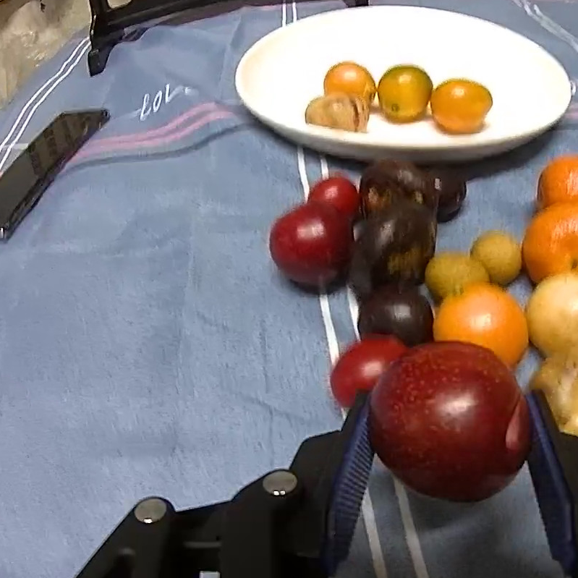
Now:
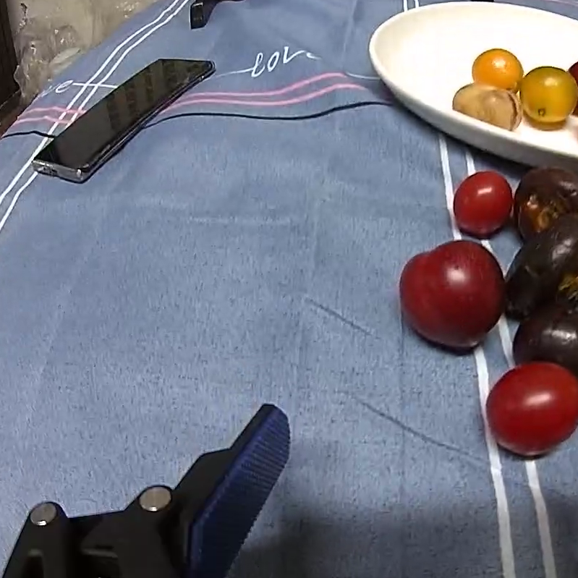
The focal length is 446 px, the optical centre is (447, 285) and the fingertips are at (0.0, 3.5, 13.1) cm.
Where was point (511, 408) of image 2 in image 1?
[349, 380]
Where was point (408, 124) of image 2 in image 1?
[270, 142]
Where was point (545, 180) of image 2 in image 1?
[380, 173]
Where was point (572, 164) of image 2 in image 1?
[414, 153]
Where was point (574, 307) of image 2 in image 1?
[415, 283]
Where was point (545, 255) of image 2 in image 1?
[371, 241]
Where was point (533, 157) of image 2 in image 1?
[376, 153]
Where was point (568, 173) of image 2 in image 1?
[399, 163]
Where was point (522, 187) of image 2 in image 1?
[363, 182]
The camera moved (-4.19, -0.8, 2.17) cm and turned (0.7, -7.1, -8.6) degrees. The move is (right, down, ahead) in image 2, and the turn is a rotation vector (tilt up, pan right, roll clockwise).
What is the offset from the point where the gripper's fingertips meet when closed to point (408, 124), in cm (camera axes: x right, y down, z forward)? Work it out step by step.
Same point in image 1: (270, 142)
Lens distortion: too large to triangulate
Depth: about 24.5 cm
Right of the camera: about -2.3 cm
Down from the camera: about -9.3 cm
From the fingertips = (right, down, depth) - fingertips = (-2.3, -9.3, 24.5) - (0.0, 3.5, 13.1) = (-2.3, -12.8, 11.4) cm
Is that point where the fingertips would close? no
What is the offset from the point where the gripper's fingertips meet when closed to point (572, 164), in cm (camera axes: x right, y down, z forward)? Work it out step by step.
Same point in image 1: (414, 153)
Lens distortion: too large to triangulate
Depth: about 21.9 cm
Right of the camera: about 6.5 cm
Down from the camera: about -6.3 cm
From the fingertips = (right, down, depth) - fingertips = (6.5, -6.3, 21.9) - (0.0, 3.5, 13.1) = (6.5, -9.8, 8.8) cm
Is that point where the fingertips would close? no
